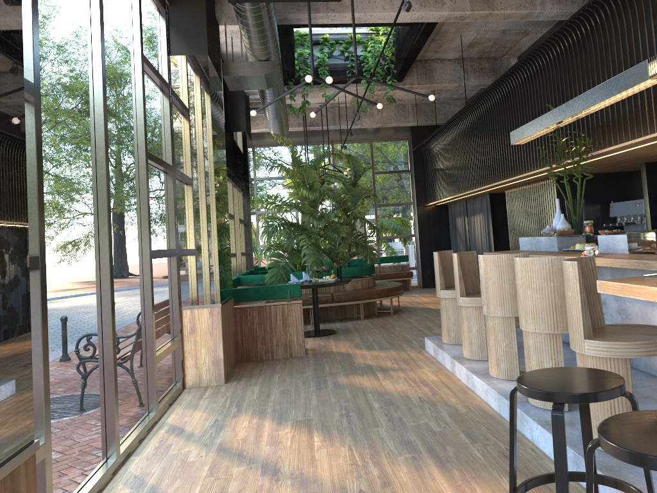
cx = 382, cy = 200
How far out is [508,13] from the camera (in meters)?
7.08

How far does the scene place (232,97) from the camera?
31.9ft

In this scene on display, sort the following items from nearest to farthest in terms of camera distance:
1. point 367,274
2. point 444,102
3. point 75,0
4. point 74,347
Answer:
point 74,347 → point 75,0 → point 367,274 → point 444,102

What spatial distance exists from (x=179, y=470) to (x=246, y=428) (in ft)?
2.46

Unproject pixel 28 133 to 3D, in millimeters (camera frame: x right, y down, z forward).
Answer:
(-1666, -315, 2678)

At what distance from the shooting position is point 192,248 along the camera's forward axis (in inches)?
220

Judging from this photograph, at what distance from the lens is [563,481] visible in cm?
202

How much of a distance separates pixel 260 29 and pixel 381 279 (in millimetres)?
8526

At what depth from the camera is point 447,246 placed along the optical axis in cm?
1416

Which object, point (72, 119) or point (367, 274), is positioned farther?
point (367, 274)

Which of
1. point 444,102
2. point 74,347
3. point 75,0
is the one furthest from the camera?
point 444,102

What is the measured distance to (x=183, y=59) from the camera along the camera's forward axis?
5719 millimetres

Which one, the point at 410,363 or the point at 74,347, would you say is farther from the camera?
the point at 410,363

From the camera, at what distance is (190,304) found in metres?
5.56

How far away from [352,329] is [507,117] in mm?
3900

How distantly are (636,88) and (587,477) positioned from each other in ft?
11.2

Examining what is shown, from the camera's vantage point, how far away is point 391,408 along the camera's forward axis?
14.4 ft

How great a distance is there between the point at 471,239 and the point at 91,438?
382 inches

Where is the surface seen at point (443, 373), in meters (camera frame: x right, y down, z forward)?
(0.57, 1.62, 5.37)

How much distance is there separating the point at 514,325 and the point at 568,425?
1.14 meters

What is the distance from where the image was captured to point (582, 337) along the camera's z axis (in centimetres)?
295

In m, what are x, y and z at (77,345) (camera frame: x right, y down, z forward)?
(-1.70, 0.81, 3.17)

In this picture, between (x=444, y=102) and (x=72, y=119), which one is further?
(x=444, y=102)
